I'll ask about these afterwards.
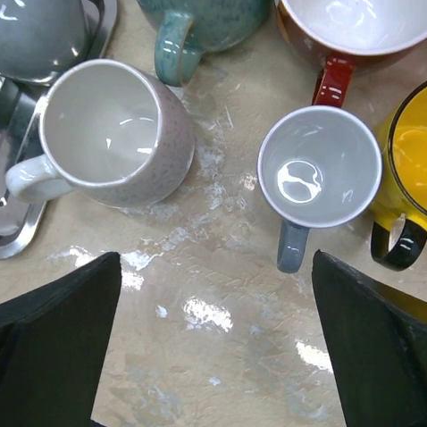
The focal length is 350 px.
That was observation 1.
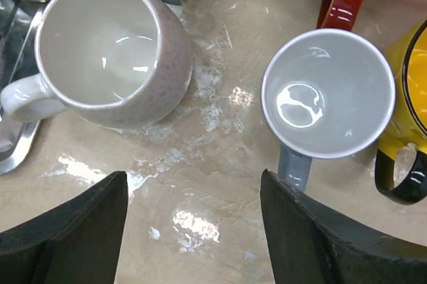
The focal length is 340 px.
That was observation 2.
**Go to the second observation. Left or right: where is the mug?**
left

